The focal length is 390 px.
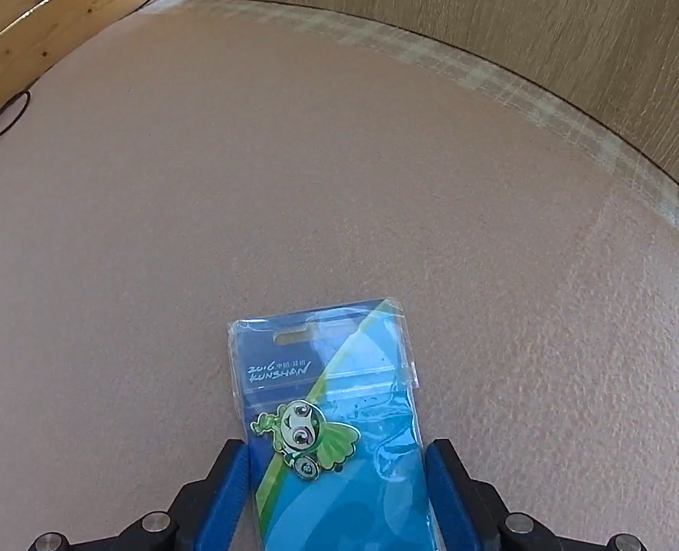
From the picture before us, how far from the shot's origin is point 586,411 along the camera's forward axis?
123 mm

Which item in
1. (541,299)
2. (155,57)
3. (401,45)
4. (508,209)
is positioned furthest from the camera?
(155,57)

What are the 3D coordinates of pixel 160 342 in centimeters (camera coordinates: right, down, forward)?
(-7.4, 2.5, 14.5)

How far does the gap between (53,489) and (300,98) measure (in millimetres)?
246

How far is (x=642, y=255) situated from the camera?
15.8cm

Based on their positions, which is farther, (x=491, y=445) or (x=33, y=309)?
(x=33, y=309)

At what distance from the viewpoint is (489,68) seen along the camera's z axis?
238 millimetres

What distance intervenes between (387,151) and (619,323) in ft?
0.456

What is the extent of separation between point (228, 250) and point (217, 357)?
0.049 metres

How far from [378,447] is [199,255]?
113mm

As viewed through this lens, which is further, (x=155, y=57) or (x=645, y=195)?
(x=155, y=57)

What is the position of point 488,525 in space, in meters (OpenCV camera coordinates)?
(0.033, 0.052, 0.066)

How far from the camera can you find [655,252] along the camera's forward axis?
159 mm

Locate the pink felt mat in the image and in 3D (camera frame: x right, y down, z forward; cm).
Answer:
(396, 196), at (2.6, -3.7, 17.5)

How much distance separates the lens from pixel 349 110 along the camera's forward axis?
210mm

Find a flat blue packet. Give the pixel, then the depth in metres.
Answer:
(334, 465), 0.102 metres

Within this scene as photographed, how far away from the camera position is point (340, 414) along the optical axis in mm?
109

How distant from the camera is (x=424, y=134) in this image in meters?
0.198

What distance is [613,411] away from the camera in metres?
0.121
